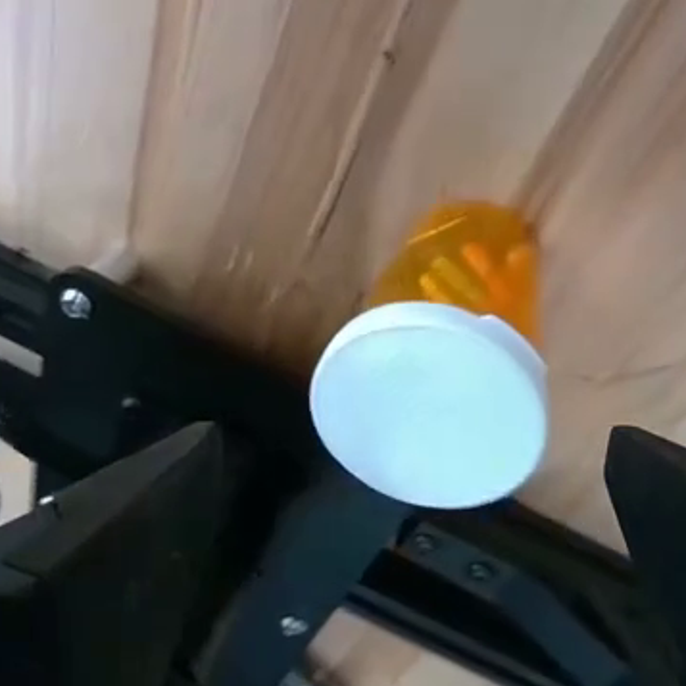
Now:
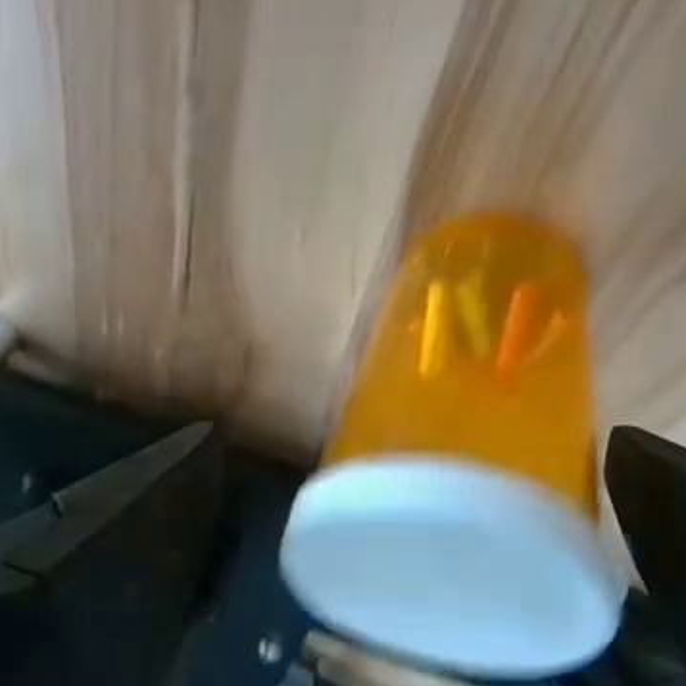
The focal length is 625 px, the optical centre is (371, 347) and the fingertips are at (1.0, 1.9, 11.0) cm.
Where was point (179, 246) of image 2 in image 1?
[329, 194]
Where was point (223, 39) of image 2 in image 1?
[430, 16]
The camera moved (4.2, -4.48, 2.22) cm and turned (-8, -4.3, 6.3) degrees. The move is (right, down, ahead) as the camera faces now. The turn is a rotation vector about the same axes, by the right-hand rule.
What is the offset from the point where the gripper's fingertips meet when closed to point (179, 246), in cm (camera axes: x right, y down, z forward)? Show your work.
Match in image 1: (329, 194)
Lens distortion: small
With the camera's turn undone = (329, 194) rotated by (8, 4.3, -6.3) degrees = (353, 102)
Shift in x = 353 − 179 = 174 px
Pixels from centre = 353 − 371 = -18 px
Depth = (focal length × move right − pixels from centre × move ahead) / shift = (625 × 4.2 − (-18) × 2.22) / 174 = (2625 − (-39.96)) / 174 = 2664.96 / 174 = 15.3 cm
Right of the camera = (x − centre x) × depth / focal length = (179 − 371) × 15.3 / 625 = -4.7 cm
Down from the camera = (y − centre y) × depth / focal length = (246 − 347) × 15.3 / 625 = -2.5 cm
From the fingertips = (right, down, depth) − fingertips = (-4.7, -2.5, 15.3) − (1.0, 1.9, 11.0) = (-5.7, -4.4, 4.3) cm
Between the fingers? no
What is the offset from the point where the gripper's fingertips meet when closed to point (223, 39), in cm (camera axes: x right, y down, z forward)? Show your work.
Match in image 1: (430, 16)
Lens distortion: small
With the camera's turn undone = (430, 16) rotated by (8, 4.3, -6.3) degrees = (440, -117)
Shift in x = 440 − 223 = 217 px
Pixels from centre = 440 − 371 = 69 px
Depth = (focal length × move right − pixels from centre × move ahead) / shift = (625 × 4.2 − 69 × 2.22) / 217 = (2625 − 153.18) / 217 = 2471.82 / 217 = 11.4 cm
Right of the camera = (x − centre x) × depth / focal length = (223 − 371) × 11.4 / 625 = -2.7 cm
Down from the camera = (y − centre y) × depth / focal length = (39 − 347) × 11.4 / 625 = -5.6 cm
From the fingertips = (right, down, depth) − fingertips = (-2.7, -5.6, 11.4) − (1.0, 1.9, 11.0) = (-3.7, -7.5, 0.4) cm
Between the fingers? no
